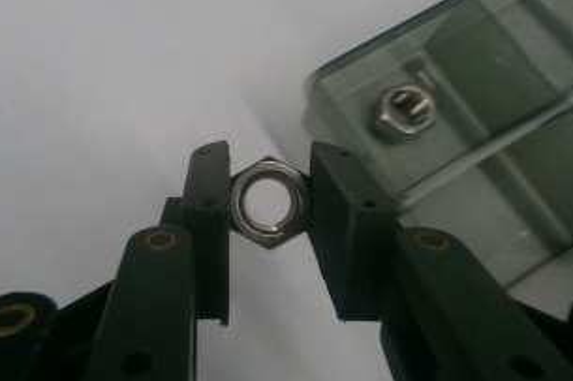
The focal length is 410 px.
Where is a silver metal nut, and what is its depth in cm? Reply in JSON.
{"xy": [408, 107], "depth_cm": 16.3}
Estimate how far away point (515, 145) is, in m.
0.155
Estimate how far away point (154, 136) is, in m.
0.169
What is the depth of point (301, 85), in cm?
17.4
